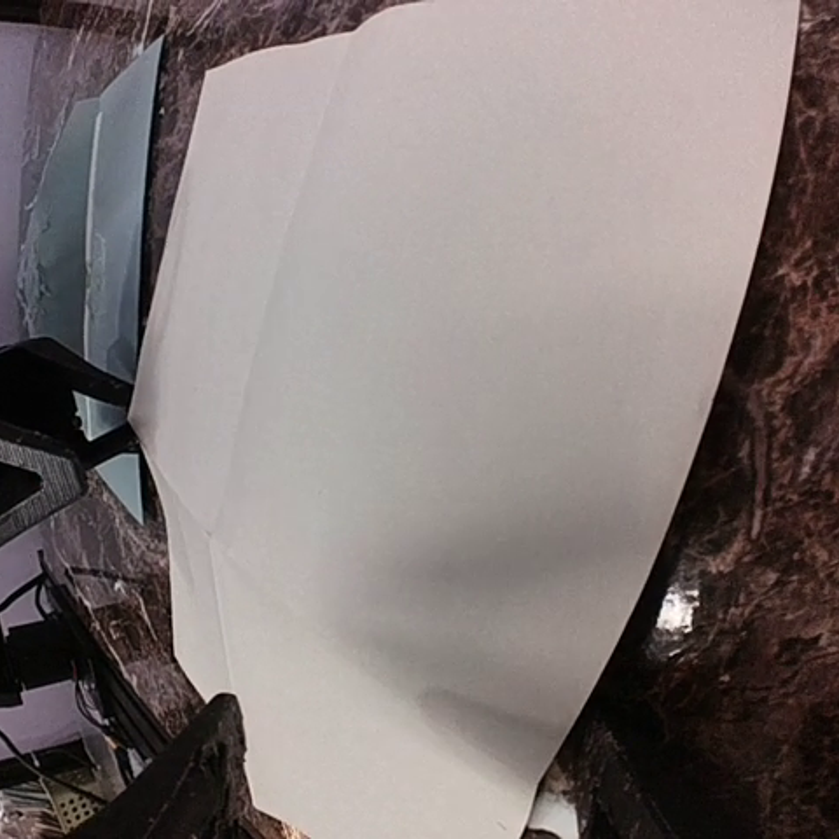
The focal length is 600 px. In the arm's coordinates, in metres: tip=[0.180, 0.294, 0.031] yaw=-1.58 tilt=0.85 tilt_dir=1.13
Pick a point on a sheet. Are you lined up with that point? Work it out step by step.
Sheet: at (467, 222)
Going straight down, the gripper lands at: (485, 680)
Error right in the image ~ -0.008 m
Error up in the image ~ 0.085 m
Image right, in the arm's axes = (cos(yaw), sin(yaw)) = (cos(-1.58), sin(-1.58)) = (-0.009, -1.000)
Image up, in the arm's axes = (-sin(yaw), cos(yaw)) = (1.000, -0.009)
Move = error right * image right + error up * image up = -0.008 * (-0.009, -1.000) + 0.085 * (1.000, -0.009) = (0.085, 0.007) m
Target = tip + move = (0.180, 0.294) + (0.085, 0.007) = (0.265, 0.301) m
Distance to move = sqrt(0.085**2 + 0.007**2) = 0.085 m
Lined up (within 0.02 m)? 0.085 >= 0.02, so no
